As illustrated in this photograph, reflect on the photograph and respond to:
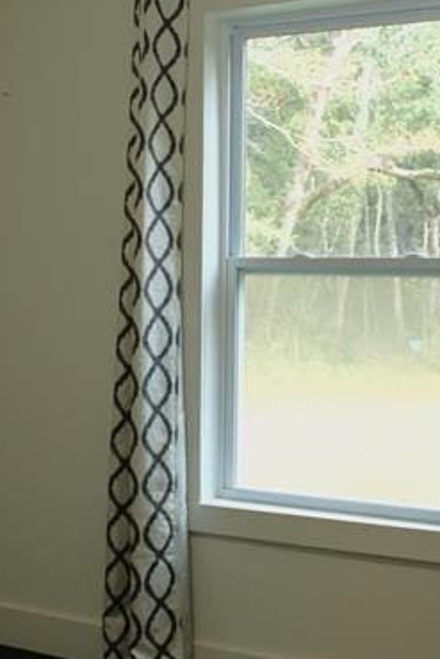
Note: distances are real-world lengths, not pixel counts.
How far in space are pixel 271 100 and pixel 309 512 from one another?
4.50 feet

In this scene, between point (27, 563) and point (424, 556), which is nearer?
point (424, 556)

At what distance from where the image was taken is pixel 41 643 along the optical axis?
167 inches

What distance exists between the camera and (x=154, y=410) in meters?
3.81

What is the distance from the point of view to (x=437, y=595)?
350 cm

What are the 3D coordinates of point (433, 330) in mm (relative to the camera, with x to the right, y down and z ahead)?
(664, 4, 3632)

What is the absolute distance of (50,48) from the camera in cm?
423

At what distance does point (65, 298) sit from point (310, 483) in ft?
3.72

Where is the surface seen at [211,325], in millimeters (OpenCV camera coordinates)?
(-30, -14, 3933)

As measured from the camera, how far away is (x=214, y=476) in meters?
3.97

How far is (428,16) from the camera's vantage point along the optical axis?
364 cm

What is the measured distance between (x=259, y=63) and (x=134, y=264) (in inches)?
31.4

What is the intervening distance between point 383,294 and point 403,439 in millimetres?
462

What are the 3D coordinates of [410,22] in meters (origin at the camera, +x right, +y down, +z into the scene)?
(0.59, -0.95, 3.67)

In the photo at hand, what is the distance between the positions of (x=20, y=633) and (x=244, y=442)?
3.86ft

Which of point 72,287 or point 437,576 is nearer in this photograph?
point 437,576

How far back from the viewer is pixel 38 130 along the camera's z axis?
4274mm

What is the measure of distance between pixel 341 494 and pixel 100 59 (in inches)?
67.9

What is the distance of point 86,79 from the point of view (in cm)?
415

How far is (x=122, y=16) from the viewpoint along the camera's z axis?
406cm
